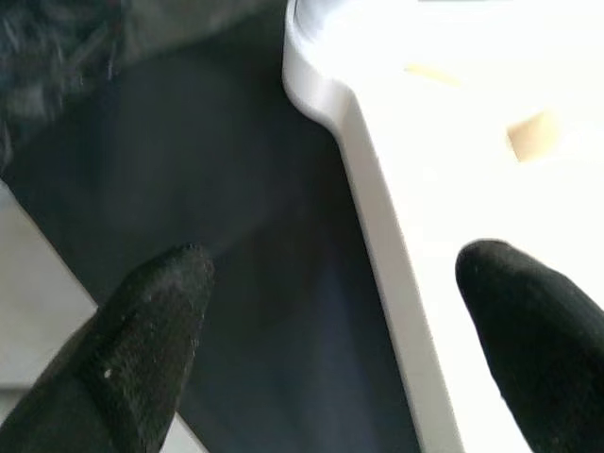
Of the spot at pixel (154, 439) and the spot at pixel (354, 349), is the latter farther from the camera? Yes.
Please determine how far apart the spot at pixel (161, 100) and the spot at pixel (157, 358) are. About 13.7 centimetres.
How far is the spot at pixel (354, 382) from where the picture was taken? About 15.0 centimetres.
